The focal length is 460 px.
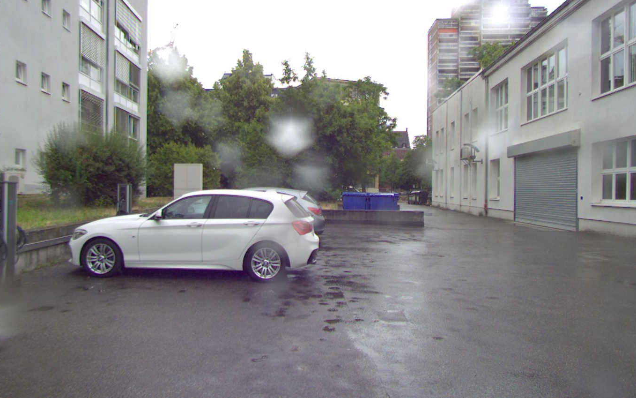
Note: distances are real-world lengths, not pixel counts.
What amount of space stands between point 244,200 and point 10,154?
42.1ft

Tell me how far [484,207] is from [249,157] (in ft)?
48.6

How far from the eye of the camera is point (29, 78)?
1685 cm

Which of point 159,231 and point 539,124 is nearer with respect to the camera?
point 159,231

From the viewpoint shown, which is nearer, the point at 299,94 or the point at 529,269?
the point at 529,269

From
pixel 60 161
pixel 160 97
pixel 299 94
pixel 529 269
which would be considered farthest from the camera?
pixel 160 97

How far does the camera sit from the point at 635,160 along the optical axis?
1556 cm

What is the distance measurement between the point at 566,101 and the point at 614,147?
386 cm

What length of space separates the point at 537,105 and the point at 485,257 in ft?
49.2

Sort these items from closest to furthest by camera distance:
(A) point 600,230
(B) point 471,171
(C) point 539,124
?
(A) point 600,230, (C) point 539,124, (B) point 471,171

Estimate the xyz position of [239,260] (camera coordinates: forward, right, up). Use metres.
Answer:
(7.41, -1.27, -0.95)

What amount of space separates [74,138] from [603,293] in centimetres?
1825

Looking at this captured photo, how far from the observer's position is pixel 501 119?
27.6m

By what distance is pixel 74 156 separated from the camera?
41.4 feet

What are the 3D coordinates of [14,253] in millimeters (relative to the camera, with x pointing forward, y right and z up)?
(7080, -4796, -836)

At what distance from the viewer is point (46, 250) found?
8.13 m

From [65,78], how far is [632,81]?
2165 centimetres

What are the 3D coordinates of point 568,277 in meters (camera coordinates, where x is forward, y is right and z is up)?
(8.21, 4.25, -1.28)

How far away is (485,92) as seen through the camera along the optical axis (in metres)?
31.3

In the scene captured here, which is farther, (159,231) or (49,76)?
(49,76)

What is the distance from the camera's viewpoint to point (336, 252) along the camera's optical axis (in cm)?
1096

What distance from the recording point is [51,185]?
12.8 m

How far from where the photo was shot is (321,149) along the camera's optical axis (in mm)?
26704
